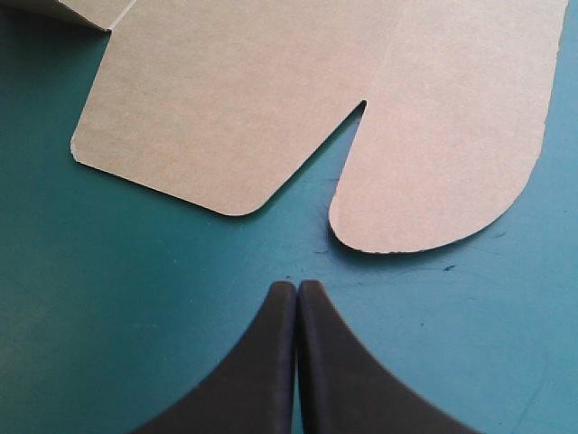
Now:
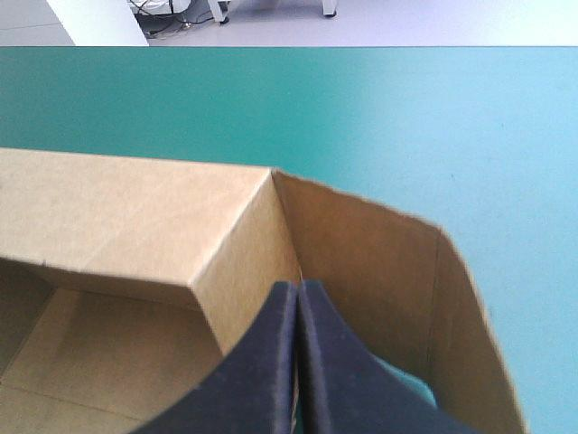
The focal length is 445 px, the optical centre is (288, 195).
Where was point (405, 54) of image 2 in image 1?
out of view
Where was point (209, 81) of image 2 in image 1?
out of view
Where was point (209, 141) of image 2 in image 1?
out of view
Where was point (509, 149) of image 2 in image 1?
out of view
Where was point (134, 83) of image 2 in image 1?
out of view
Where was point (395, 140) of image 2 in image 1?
out of view
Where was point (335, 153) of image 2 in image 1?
out of view
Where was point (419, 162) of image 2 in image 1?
out of view
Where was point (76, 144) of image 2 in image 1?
out of view
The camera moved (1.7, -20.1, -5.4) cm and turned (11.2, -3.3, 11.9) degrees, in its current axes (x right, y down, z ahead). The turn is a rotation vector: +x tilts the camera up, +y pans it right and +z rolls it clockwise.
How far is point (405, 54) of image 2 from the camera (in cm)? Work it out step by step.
Same point in image 1: out of view, so can't triangulate
Depth by eye ≈ 60.0 cm
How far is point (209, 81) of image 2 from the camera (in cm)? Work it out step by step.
Same point in image 1: out of view, so can't triangulate
Depth by eye ≈ 63.6 cm
